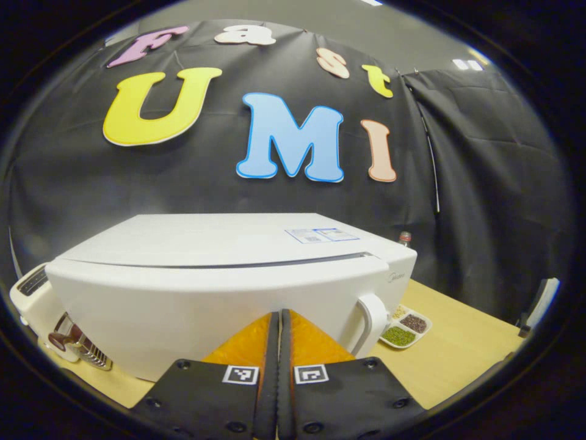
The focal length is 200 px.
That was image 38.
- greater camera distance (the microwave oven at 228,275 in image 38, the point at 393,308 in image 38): The point at 393,308 in image 38
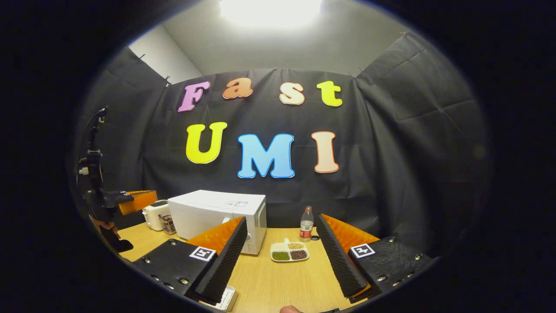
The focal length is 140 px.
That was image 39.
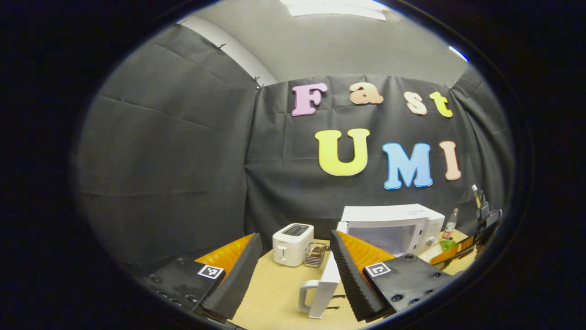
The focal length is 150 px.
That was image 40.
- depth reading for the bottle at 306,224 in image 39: 579 millimeters
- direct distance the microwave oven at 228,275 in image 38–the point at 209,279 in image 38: 15 millimeters
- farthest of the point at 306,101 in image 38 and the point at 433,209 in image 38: The point at 433,209 in image 38
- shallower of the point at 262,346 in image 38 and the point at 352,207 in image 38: The point at 262,346 in image 38
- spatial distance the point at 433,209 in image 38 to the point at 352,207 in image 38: 610 millimeters
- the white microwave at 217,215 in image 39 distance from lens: 441 millimeters
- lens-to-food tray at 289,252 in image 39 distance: 463 millimeters
